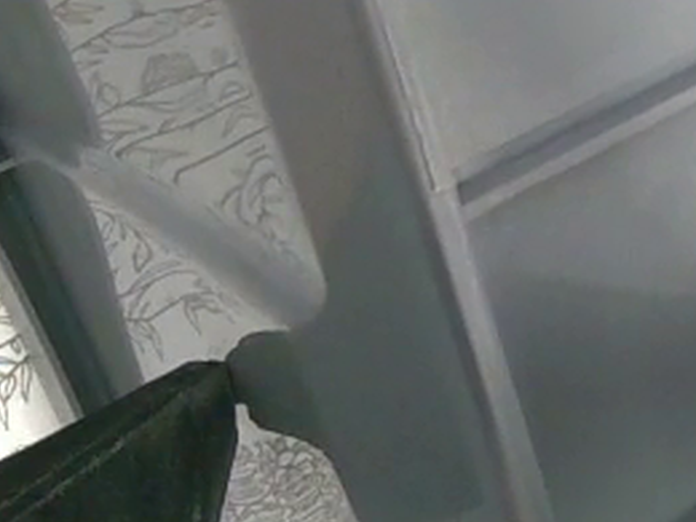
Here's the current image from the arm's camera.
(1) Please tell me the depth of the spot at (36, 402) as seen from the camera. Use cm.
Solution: 25.5cm
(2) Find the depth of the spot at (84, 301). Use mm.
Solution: 238mm
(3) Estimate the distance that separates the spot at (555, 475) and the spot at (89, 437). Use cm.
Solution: 4.6cm
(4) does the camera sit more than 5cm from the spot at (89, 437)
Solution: yes
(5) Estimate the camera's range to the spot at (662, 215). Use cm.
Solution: 11.0cm
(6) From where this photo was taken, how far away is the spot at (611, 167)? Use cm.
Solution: 10.5cm
